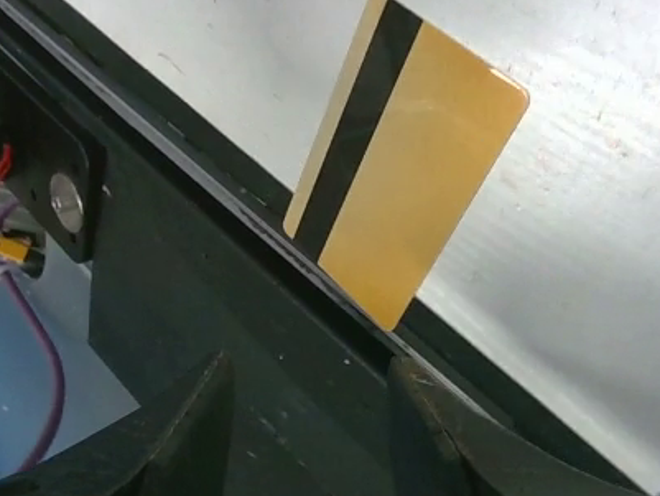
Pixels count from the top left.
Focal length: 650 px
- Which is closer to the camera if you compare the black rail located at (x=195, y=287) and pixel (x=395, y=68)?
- pixel (x=395, y=68)
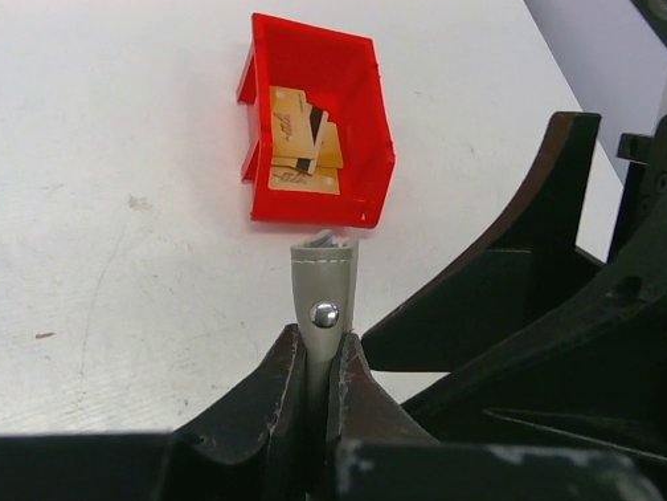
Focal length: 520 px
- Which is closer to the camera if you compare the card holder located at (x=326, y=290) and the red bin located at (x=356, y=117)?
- the card holder
